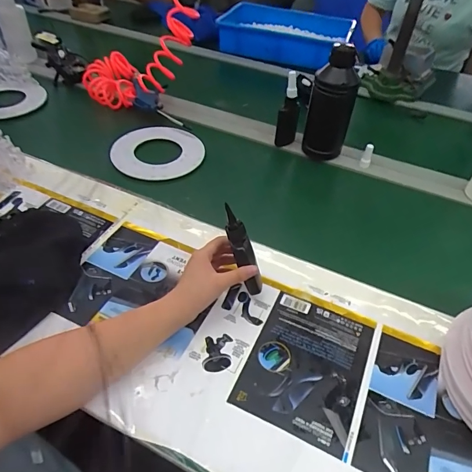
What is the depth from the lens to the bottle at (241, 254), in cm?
51.1
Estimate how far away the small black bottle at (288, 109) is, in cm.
79.4
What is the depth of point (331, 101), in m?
0.73
